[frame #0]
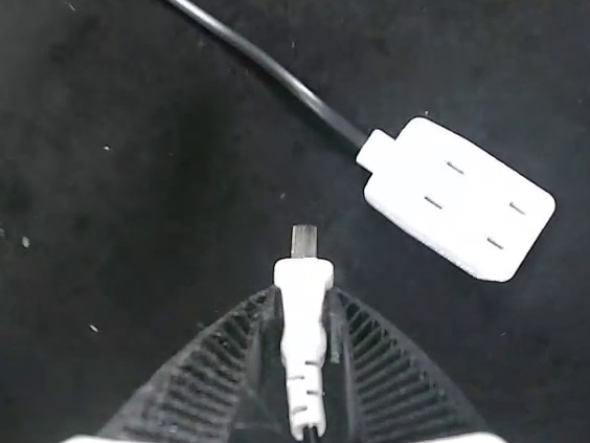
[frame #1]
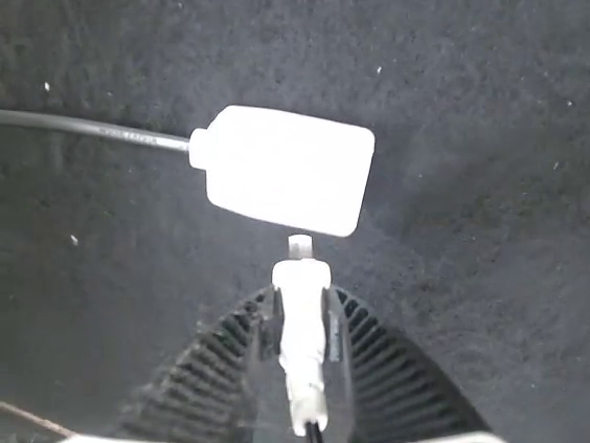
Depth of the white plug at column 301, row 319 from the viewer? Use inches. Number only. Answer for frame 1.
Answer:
4.9
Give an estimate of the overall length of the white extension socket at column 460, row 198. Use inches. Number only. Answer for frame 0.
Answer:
2.2
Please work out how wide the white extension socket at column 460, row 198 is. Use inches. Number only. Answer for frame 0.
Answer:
1.2
